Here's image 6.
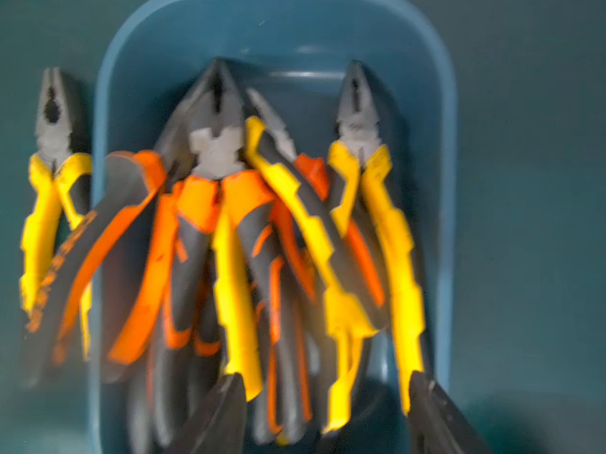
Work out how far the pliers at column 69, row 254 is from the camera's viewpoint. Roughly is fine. 135mm
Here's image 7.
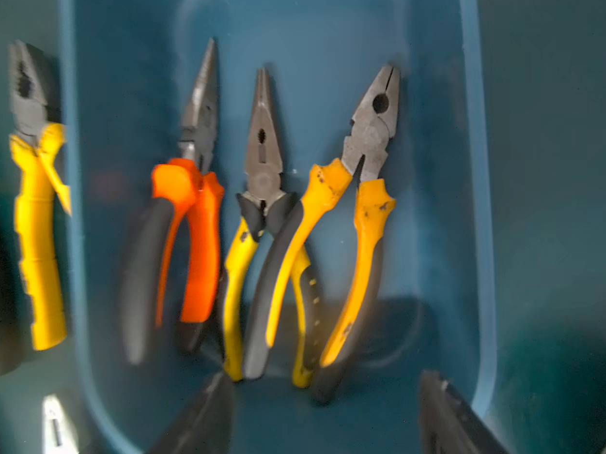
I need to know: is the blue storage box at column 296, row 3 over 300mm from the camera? no
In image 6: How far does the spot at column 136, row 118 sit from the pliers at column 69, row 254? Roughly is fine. 69mm
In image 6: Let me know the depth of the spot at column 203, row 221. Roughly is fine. 156mm
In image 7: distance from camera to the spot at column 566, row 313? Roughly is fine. 171mm
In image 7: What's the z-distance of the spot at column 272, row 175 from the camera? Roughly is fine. 179mm
